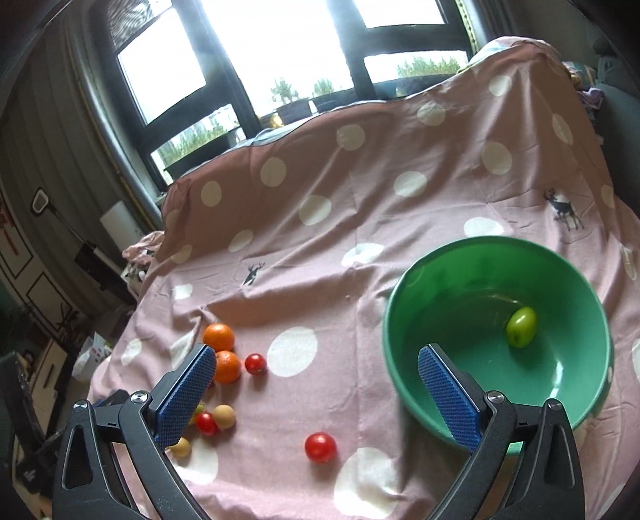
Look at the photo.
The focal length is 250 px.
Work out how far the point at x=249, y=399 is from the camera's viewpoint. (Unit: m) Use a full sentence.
The point at x=249, y=399 lies at roughly 0.260 m from the camera.
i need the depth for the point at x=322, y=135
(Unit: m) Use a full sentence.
The range from the camera to the point at x=322, y=135 is 0.507 m.
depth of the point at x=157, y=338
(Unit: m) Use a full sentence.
Seen from the camera, the point at x=157, y=338 lies at a depth of 0.383 m.
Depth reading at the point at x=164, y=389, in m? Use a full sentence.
The point at x=164, y=389 is at a depth of 0.073 m.
